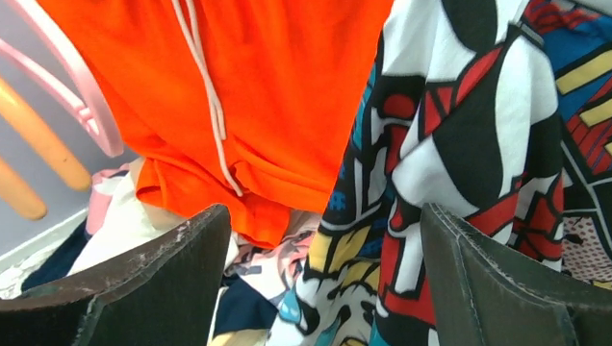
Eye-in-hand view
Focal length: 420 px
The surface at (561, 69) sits 140 mm from the camera.
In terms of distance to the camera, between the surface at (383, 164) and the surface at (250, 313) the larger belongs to the surface at (250, 313).
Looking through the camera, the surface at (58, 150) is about 221 mm away.
